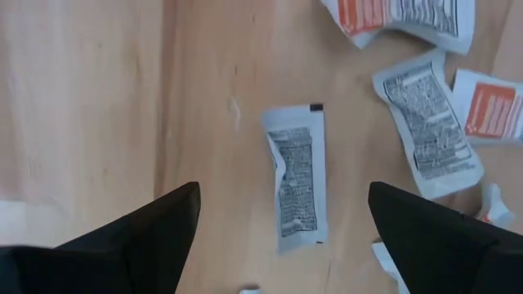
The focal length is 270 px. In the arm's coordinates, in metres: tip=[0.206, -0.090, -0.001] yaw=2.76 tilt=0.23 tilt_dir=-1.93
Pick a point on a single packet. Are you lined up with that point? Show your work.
Single packet: at (296, 178)
Going straight down, the gripper lands at: (286, 188)
Gap right in the image ≈ 0.004 m
Gap up in the image ≈ 0.005 m
Image right, in the arm's axes = (cos(yaw), sin(yaw)) = (cos(2.76), sin(2.76)) = (-0.928, 0.372)
Image up, in the arm's axes = (-sin(yaw), cos(yaw)) = (-0.372, -0.928)
Move = gap right × image right + gap up × image up = 0.004 × (-0.928, 0.372) + 0.005 × (-0.372, -0.928) = (-0.006, -0.003) m
New position = tip + move = (0.206, -0.090) + (-0.006, -0.003) = (0.200, -0.093) m
Distance to move = √((-0.006)² + (-0.003)²) = 0.007 m
Lined up (within 0.02 m)? 0.007 < 0.02, so yes
